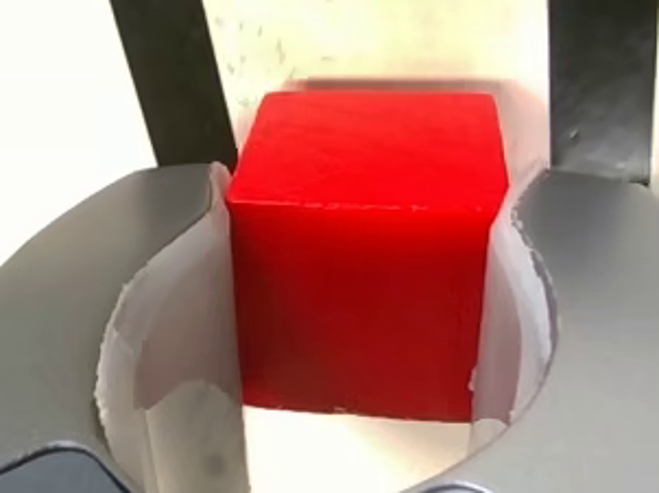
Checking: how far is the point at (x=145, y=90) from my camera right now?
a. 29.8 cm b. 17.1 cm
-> b.
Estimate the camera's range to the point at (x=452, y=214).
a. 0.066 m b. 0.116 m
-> b.
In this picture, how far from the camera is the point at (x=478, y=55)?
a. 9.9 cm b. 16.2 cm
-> b.
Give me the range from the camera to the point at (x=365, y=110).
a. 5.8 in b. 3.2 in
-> a.
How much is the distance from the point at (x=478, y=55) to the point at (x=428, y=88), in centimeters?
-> 1.1 cm
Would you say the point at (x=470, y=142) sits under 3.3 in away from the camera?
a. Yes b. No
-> b.
